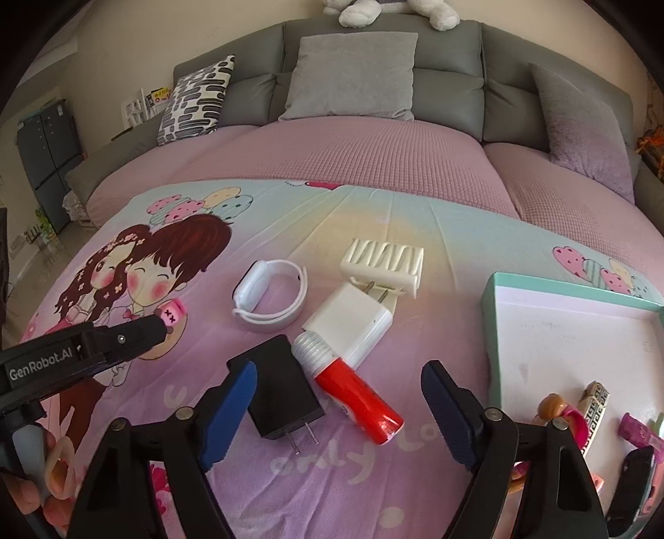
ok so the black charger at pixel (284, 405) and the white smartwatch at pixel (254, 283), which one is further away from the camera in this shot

It's the white smartwatch.

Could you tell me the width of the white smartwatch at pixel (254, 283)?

Best guess: 5.1 cm.

